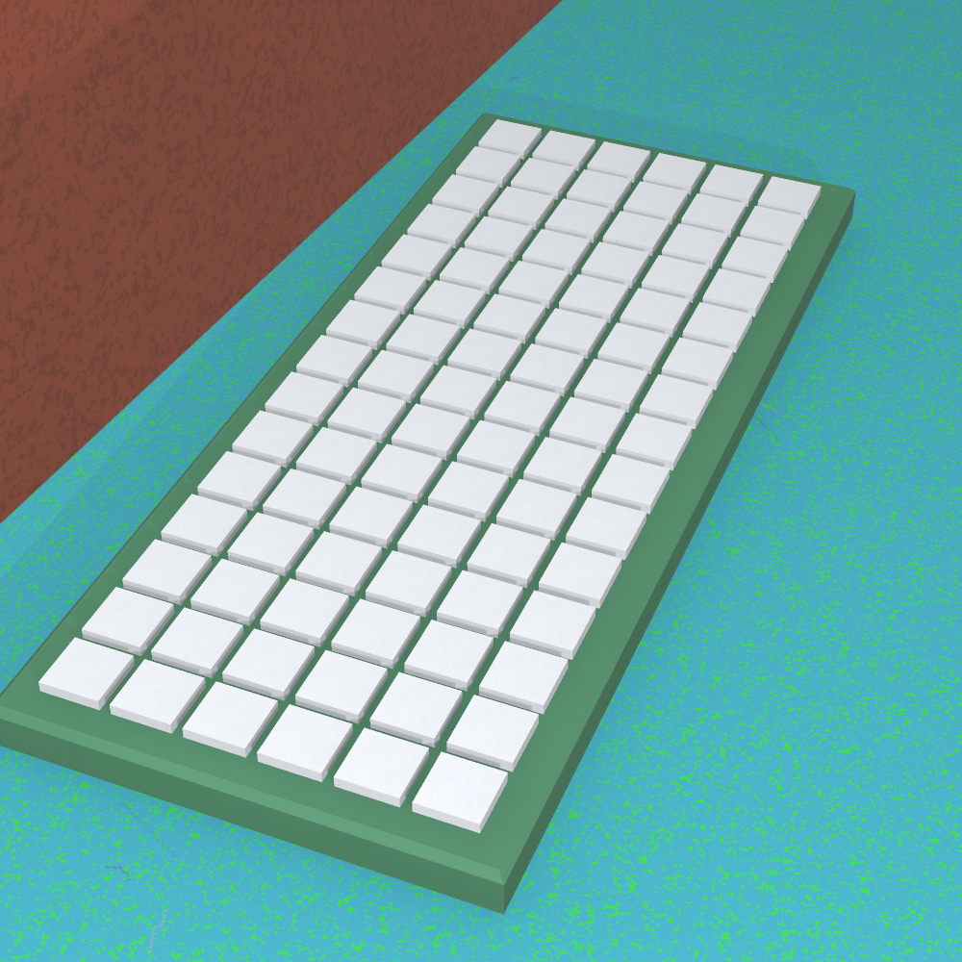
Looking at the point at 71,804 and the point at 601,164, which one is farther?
the point at 601,164

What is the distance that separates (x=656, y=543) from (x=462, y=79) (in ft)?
2.99

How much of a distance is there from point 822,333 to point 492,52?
2.775 feet

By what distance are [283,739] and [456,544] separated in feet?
0.25

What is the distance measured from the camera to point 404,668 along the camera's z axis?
46.0 cm

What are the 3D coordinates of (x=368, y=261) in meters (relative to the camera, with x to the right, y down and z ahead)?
(-0.034, -0.067, 0.594)

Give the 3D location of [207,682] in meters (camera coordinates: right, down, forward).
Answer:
(-0.064, 0.047, 0.459)

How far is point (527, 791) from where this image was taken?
43.3 centimetres

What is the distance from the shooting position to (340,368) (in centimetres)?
54.8

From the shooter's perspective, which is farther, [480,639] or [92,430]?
[92,430]

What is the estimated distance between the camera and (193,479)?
20.29 inches

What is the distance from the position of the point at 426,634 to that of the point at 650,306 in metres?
0.15

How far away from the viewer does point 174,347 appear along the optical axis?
112.1 centimetres

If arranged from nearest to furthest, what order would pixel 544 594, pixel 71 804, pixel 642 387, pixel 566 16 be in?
pixel 71 804 < pixel 544 594 < pixel 642 387 < pixel 566 16

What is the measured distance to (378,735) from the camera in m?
0.44

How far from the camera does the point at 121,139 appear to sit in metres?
1.01

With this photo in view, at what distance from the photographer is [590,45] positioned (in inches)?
28.74

